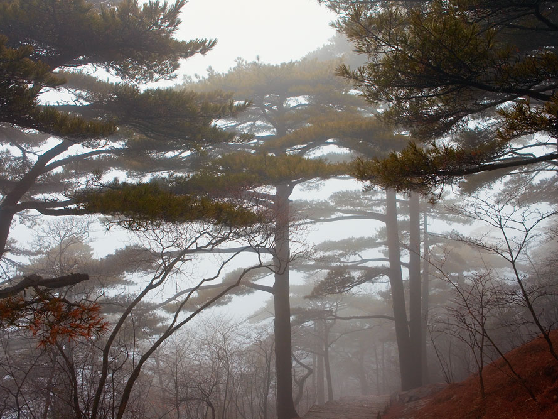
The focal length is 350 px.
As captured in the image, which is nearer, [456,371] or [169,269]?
[169,269]

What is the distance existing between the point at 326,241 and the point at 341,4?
476 inches

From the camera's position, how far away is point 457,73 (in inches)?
149

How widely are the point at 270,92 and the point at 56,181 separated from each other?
6.44m

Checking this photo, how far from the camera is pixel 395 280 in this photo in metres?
12.0

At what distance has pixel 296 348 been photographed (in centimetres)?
1821

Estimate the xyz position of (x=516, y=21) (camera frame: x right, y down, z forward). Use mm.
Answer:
(3560, -2820, 5351)

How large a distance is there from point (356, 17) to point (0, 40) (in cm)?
390

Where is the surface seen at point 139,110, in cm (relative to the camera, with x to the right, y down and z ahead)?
(-239, -168, 594)

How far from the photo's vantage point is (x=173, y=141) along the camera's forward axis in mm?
6976

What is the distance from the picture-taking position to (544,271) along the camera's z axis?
545 inches

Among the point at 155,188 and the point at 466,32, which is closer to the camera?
the point at 466,32

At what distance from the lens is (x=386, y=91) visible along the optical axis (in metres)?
4.49

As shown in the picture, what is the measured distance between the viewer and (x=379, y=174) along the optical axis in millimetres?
4039

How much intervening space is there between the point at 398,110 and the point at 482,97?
84.6 inches

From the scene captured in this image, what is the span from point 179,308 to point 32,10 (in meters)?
4.93

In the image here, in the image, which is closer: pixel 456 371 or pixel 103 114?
pixel 103 114

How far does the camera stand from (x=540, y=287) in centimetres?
480

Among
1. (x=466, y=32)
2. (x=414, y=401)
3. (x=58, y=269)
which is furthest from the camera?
(x=58, y=269)

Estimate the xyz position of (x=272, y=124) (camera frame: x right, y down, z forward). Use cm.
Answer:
(-24, -284, 1177)

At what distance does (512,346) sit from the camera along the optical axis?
1088 centimetres

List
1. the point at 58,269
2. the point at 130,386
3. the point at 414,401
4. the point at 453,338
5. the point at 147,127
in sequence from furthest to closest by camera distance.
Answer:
the point at 453,338
the point at 58,269
the point at 414,401
the point at 147,127
the point at 130,386

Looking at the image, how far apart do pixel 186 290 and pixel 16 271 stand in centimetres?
720
